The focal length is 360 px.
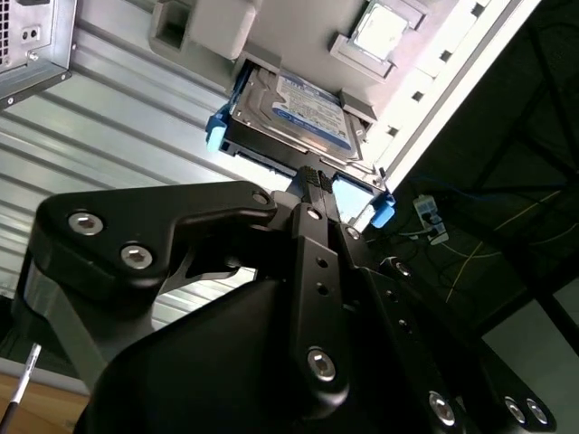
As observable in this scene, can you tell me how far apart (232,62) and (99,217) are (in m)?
0.277

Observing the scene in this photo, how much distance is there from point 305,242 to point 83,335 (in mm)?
56

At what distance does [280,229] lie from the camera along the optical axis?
11.4cm

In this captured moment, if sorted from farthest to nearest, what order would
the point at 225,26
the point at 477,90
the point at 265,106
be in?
the point at 477,90 > the point at 265,106 > the point at 225,26

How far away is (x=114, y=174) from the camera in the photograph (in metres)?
0.393

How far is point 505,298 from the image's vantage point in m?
1.616

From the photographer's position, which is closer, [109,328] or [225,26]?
[109,328]

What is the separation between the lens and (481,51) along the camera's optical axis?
1.022ft

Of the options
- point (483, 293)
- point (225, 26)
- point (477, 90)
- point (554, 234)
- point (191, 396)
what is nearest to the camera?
point (191, 396)

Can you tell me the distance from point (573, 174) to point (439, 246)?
0.590 metres

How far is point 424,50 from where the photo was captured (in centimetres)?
30.5

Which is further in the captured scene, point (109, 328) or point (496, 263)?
point (496, 263)

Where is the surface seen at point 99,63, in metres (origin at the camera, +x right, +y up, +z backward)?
(-0.174, 0.140, -0.326)

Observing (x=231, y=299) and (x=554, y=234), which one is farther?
(x=554, y=234)

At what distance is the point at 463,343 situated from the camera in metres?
0.094

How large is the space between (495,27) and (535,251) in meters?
1.460

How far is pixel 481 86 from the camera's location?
1102mm

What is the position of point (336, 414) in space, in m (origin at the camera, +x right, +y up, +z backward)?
(0.009, -0.036, -0.065)

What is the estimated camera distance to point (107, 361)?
0.062 m

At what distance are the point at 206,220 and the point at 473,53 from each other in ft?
1.052

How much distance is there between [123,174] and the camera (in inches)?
15.47

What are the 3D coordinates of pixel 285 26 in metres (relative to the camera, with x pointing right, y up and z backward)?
(-0.003, 0.159, -0.299)

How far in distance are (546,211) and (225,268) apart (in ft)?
5.224
